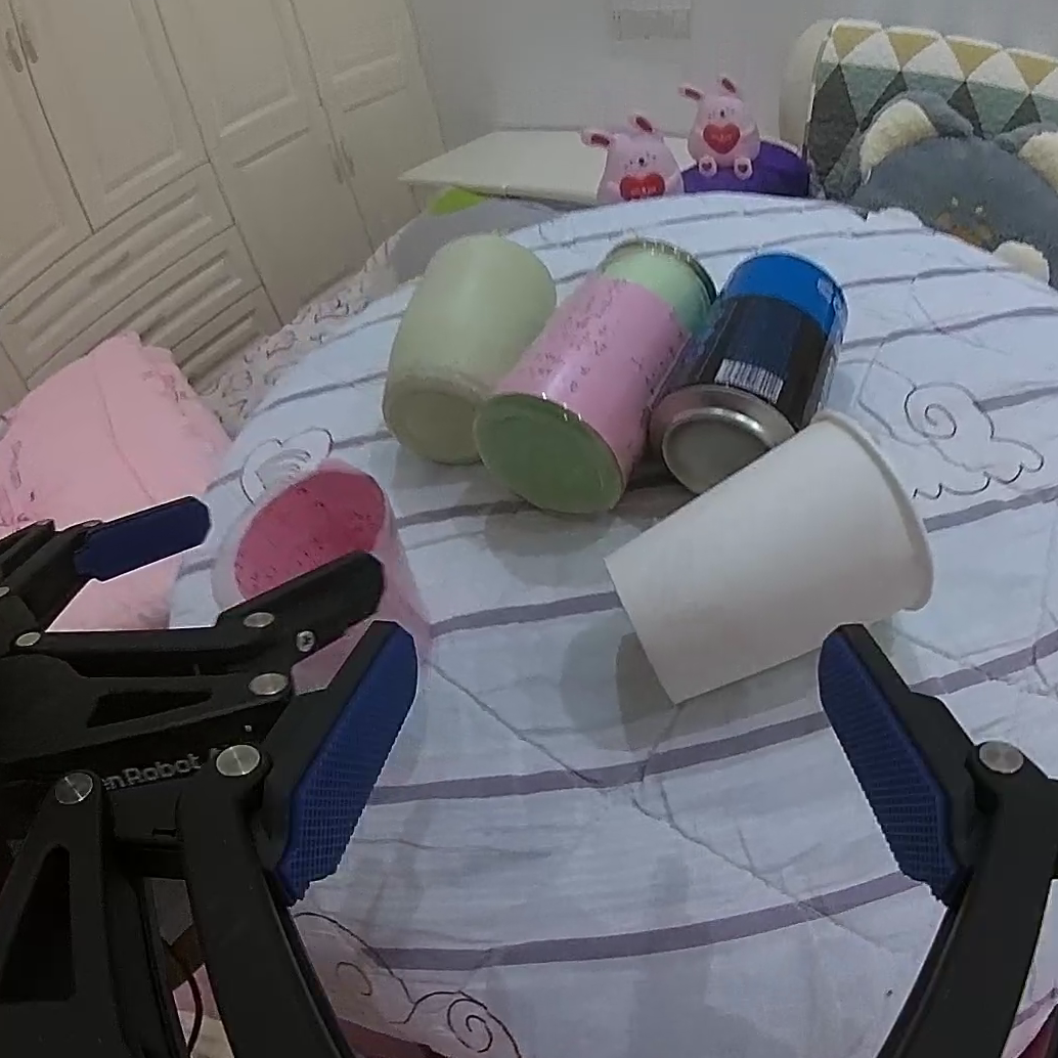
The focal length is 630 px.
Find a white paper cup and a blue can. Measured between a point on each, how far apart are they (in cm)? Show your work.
White paper cup: at (810, 541), depth: about 16.9 cm
Blue can: at (748, 384), depth: about 22.2 cm
Difference across the image: about 5.1 cm
Depth difference = 22.2 - 16.9 = 5.3 cm
Distance = sqrt(difference across the image^2 + depth difference^2) = sqrt(5.1^2 + 5.3^2) = 7.4 cm
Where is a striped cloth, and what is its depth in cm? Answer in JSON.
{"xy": [588, 887], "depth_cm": 15.6}
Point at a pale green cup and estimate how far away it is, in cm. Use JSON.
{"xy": [486, 296], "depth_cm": 29.2}
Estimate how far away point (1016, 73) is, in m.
0.696
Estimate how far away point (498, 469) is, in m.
0.265
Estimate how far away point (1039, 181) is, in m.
0.651
